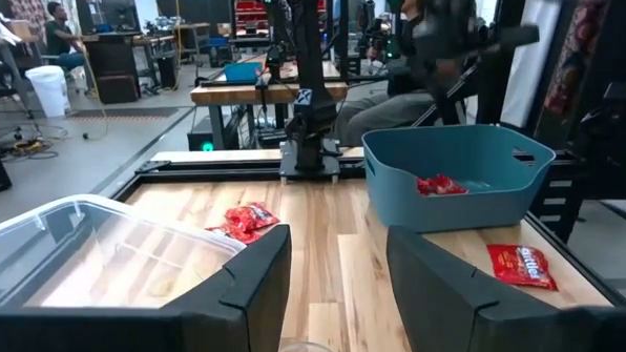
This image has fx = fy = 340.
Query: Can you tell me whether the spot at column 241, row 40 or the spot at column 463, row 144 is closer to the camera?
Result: The spot at column 463, row 144.
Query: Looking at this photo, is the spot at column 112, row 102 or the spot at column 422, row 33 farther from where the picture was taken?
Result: The spot at column 112, row 102.
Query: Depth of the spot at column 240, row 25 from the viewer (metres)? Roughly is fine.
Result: 3.3 meters.
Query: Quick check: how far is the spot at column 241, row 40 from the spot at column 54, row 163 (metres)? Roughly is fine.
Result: 2.1 meters.
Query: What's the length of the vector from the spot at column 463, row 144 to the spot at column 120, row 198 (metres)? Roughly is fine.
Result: 0.7 meters.
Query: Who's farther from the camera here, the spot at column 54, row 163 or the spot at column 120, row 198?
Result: The spot at column 54, row 163.
